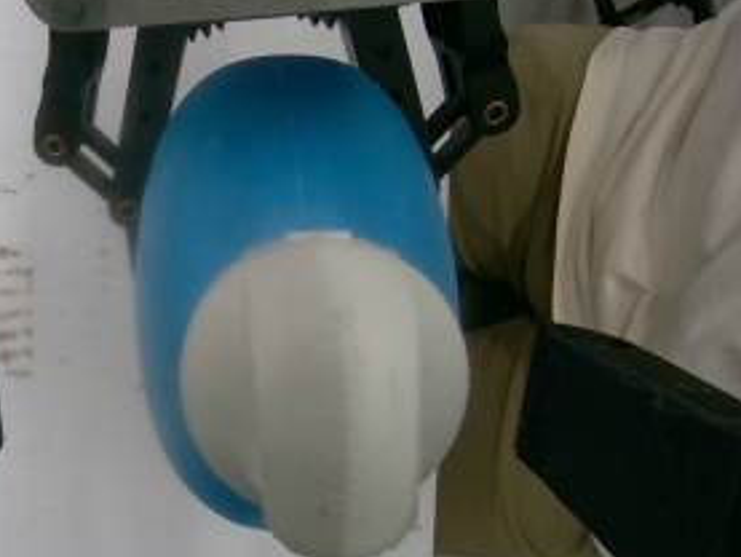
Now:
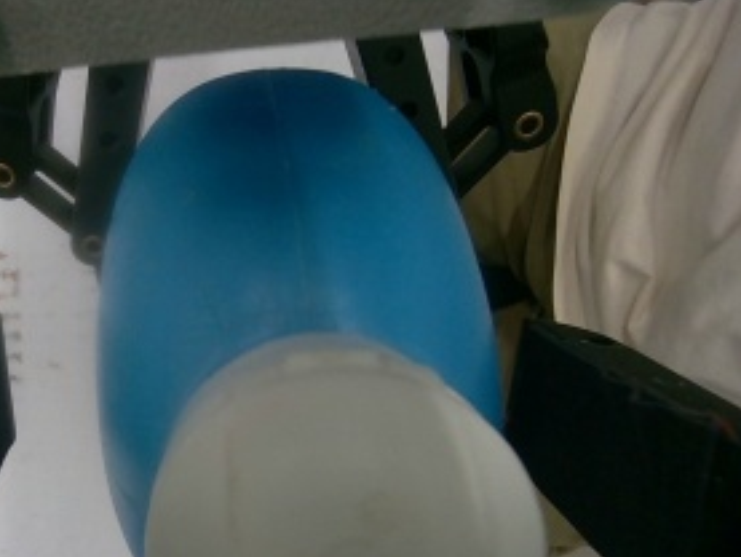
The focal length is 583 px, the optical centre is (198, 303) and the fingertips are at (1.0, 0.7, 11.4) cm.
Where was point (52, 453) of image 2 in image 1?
[57, 448]
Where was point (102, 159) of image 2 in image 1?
[139, 133]
